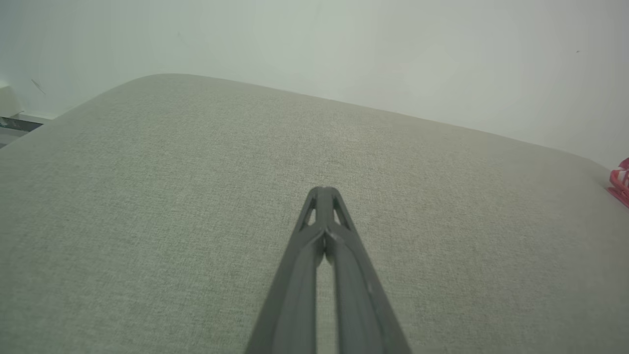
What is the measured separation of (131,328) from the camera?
0.138 m

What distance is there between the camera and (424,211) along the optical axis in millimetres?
243

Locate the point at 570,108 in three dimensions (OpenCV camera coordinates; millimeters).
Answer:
(741, -229, 637)

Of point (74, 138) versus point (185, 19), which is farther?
point (185, 19)

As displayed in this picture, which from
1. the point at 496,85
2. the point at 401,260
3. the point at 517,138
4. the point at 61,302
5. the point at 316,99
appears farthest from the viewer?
the point at 517,138

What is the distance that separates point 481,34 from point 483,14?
0.040 metres

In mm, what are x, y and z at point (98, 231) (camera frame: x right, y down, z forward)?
(-164, 33, 173)

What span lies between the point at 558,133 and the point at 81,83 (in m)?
1.417

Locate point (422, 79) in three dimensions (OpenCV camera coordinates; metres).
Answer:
(0.284, -0.284, 0.611)

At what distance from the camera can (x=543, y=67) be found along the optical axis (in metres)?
0.578

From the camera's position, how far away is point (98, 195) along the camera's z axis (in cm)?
19.4

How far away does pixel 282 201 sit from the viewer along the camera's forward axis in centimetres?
22.0

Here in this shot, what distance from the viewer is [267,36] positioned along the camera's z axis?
1.842 feet

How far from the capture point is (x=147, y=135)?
0.857ft

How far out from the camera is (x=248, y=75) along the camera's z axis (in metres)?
0.615

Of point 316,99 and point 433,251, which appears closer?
point 433,251

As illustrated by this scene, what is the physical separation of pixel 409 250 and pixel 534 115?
76.2 cm

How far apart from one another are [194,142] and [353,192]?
0.184 m

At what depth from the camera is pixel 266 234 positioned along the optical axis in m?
0.195

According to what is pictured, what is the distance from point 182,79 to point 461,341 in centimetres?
52.9

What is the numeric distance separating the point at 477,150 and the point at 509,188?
0.308ft

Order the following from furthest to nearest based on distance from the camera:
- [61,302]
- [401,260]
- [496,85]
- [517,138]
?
[517,138] → [496,85] → [401,260] → [61,302]

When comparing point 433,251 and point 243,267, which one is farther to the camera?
point 433,251
